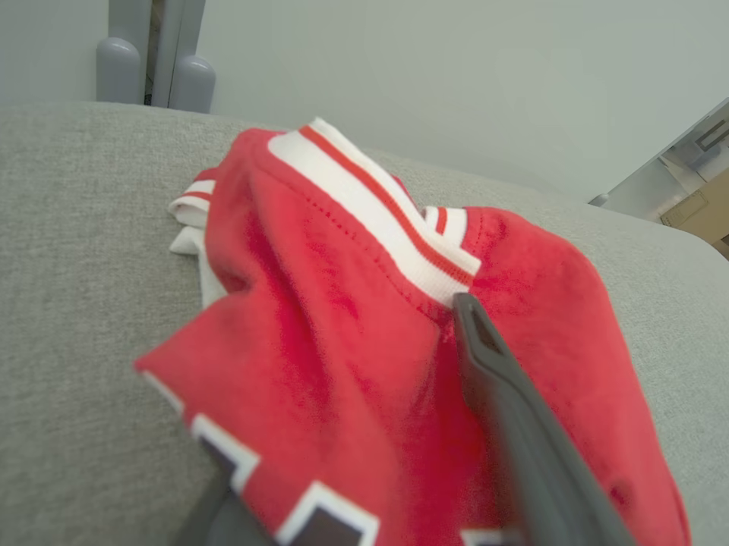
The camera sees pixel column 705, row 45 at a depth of 568 mm.
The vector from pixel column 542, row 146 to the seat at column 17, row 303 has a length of 771 mm.
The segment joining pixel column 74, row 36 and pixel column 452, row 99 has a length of 455 mm.
